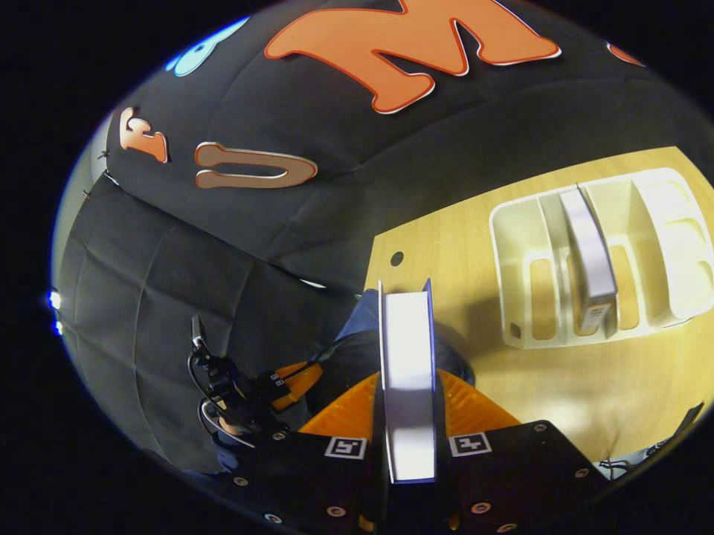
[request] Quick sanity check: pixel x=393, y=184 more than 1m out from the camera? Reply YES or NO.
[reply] NO.
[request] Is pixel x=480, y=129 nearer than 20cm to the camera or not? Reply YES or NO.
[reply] NO.
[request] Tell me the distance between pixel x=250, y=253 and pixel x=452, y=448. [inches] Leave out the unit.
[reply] 35.6
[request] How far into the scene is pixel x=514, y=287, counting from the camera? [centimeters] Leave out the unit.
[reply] 35.2
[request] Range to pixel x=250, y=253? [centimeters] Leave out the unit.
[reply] 83.9
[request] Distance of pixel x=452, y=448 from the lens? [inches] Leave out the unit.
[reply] 2.1
